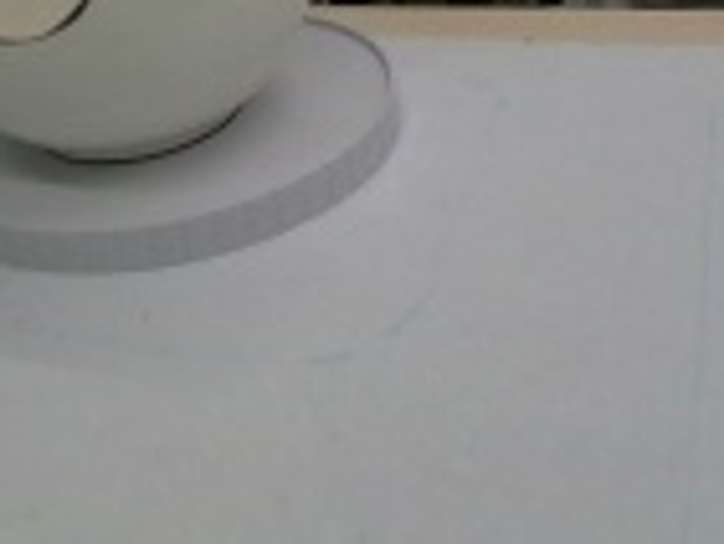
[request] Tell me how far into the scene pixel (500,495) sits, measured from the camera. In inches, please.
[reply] 9.8 in
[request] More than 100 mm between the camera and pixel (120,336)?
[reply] Yes
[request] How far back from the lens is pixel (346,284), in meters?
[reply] 0.318 m
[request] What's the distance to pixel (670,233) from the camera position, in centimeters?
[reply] 32.4 cm
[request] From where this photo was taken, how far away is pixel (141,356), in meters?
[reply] 0.301 m
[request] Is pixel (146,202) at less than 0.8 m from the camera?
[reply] Yes
